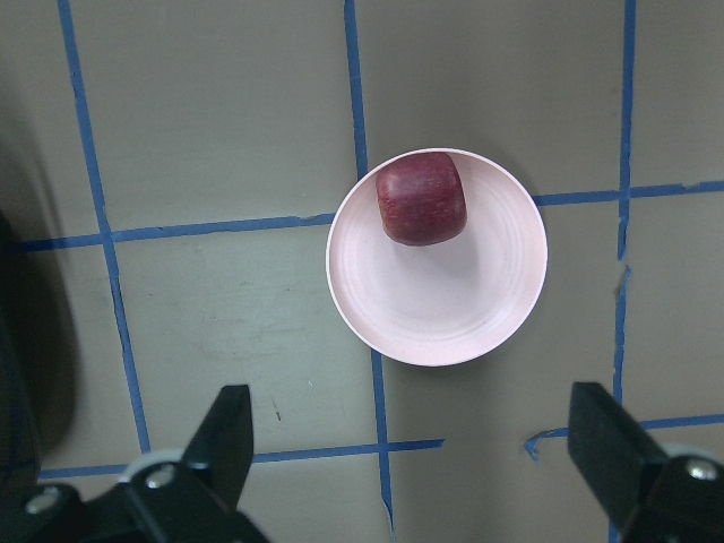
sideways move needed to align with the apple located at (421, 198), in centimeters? right 2.1 centimeters
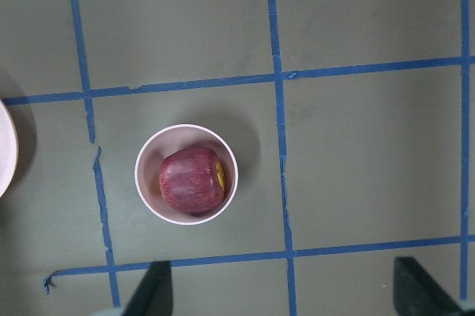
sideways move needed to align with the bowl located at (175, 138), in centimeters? left 11.3 centimeters
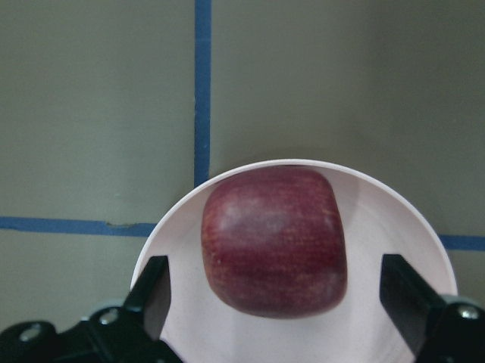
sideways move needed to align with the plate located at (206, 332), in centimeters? left 4.1 centimeters
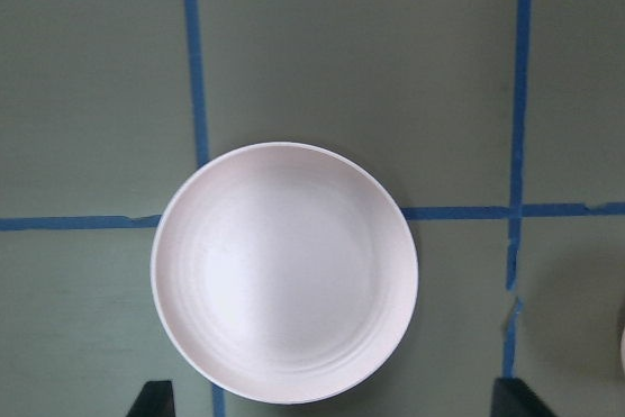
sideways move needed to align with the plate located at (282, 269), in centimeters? left 2.6 centimeters
